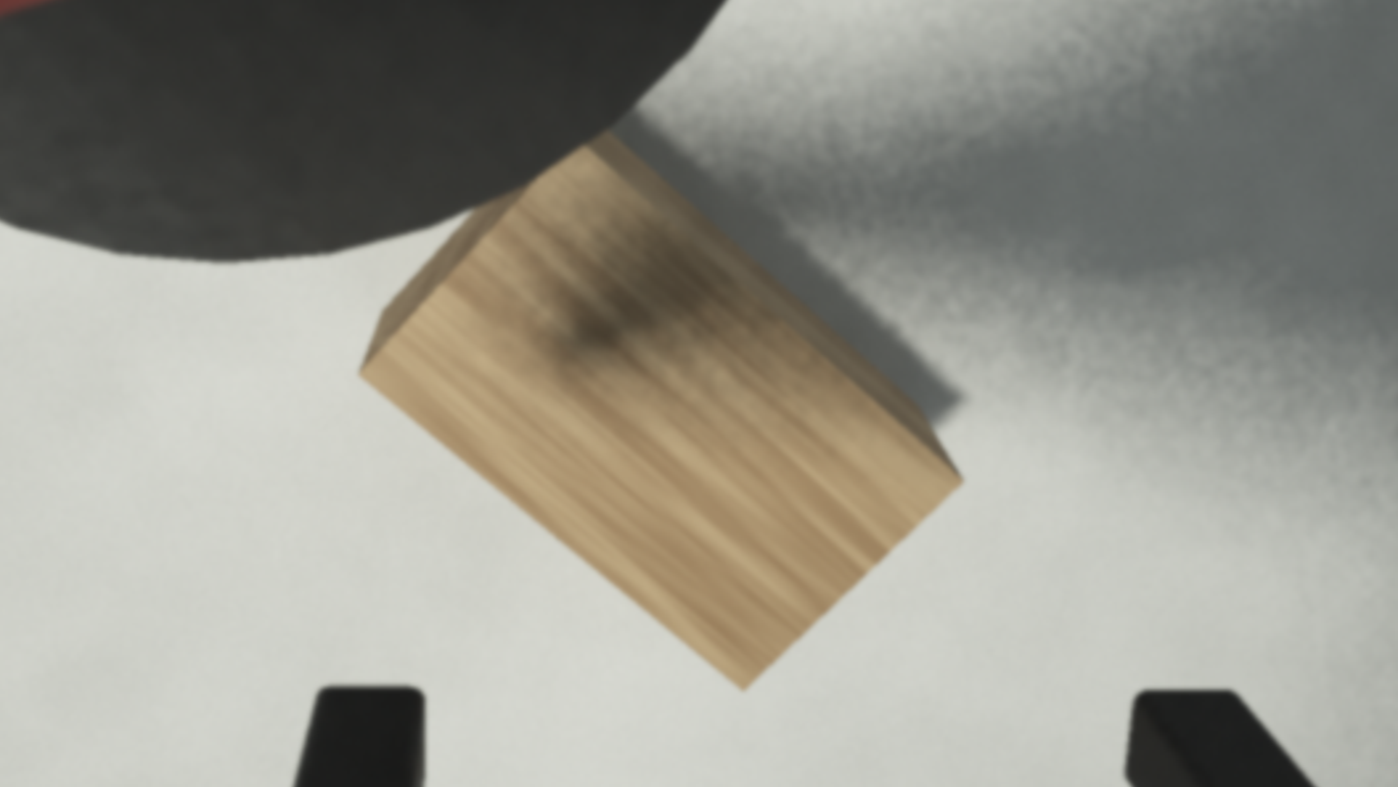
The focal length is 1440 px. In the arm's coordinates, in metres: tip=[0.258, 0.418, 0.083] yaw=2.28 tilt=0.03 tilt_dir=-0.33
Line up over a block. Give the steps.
Block: pixel (660, 406)
Where the gripper would land: (694, 379)
Gap right in the image ≈ -0.003 m
Gap up in the image ≈ -0.004 m
Image right, in the arm's axes = (cos(yaw), sin(yaw)) = (cos(2.28), sin(2.28)) = (-0.651, 0.759)
Image up, in the arm's axes = (-sin(yaw), cos(yaw)) = (-0.759, -0.651)
Move = gap right * image right + gap up * image up = -0.003 * (-0.651, 0.759) + (-0.004) * (-0.759, -0.651) = (0.005, 0.000) m
New position = tip + move = (0.258, 0.418) + (0.005, 0.000) = (0.263, 0.418) m
Distance to move = sqrt(0.005^2 + 0.000^2) = 0.005 m
Already lined up (within 0.02 m)? 0.005 < 0.02, so yes
